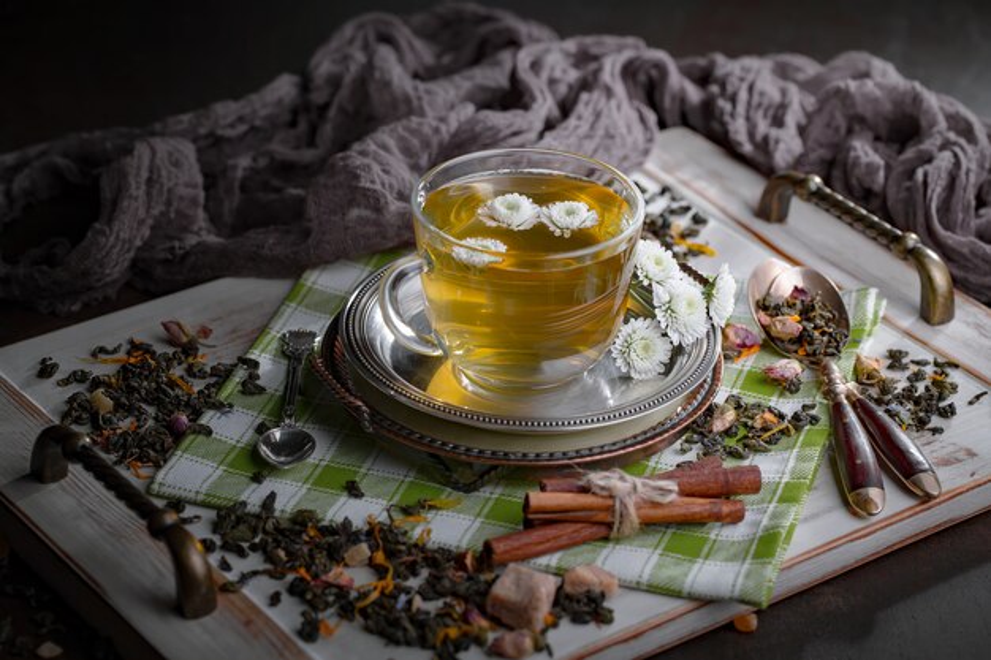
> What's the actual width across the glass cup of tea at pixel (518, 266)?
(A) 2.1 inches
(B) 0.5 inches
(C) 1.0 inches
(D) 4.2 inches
D
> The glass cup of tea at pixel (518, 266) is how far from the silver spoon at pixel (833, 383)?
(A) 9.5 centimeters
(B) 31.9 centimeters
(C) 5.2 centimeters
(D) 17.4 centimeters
D
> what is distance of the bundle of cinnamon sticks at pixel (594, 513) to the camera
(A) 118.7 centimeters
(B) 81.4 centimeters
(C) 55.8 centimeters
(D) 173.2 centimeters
B
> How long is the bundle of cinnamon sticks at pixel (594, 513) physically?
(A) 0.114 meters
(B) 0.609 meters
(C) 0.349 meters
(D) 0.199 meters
A
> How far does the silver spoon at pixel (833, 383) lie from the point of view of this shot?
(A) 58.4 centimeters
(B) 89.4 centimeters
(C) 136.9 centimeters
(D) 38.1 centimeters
B
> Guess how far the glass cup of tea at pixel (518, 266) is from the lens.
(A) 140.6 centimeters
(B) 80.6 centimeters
B
